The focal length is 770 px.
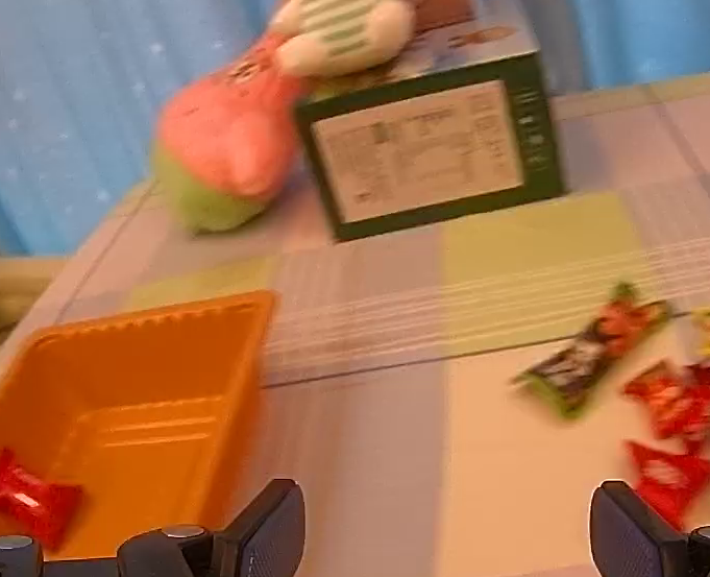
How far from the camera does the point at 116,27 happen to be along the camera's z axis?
1.111 meters

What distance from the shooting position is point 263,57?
748 millimetres

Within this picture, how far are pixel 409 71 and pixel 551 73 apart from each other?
292 mm

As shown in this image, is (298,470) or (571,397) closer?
(571,397)

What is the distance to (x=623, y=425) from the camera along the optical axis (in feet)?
1.348

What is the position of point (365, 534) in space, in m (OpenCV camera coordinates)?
(0.004, 0.132, 0.408)

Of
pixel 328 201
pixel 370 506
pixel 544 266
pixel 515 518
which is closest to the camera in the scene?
pixel 515 518

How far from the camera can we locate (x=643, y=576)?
95 mm

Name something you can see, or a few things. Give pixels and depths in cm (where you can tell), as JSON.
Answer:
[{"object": "orange tray", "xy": [229, 339]}, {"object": "red candy", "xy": [26, 496], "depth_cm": 46.2}]

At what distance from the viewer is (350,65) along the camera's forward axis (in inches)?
24.33

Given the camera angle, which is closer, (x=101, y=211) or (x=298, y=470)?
(x=298, y=470)

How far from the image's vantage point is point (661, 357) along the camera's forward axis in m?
0.444

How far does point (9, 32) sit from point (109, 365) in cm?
94.4

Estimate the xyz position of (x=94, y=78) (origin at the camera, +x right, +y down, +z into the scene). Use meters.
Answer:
(-0.436, -0.344, 1.212)

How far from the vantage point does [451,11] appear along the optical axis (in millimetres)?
691

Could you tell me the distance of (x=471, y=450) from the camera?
17.11 inches

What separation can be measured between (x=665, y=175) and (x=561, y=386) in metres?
0.272

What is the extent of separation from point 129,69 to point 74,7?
0.141m
